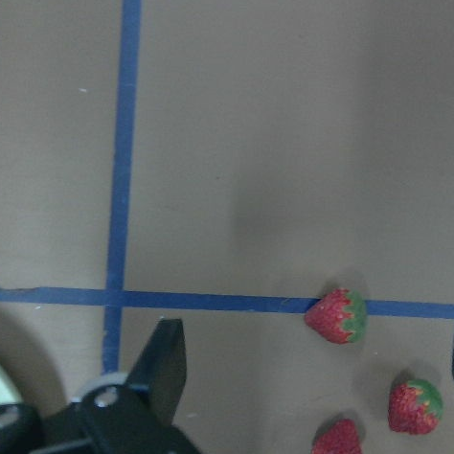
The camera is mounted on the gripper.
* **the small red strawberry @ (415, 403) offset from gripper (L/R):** 6.4 centimeters right
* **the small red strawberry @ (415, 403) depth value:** 26.9 centimeters
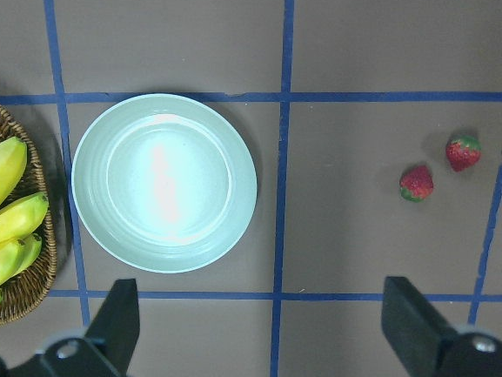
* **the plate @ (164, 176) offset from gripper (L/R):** 9.0 centimeters left
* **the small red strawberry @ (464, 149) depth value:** 41.3 centimeters
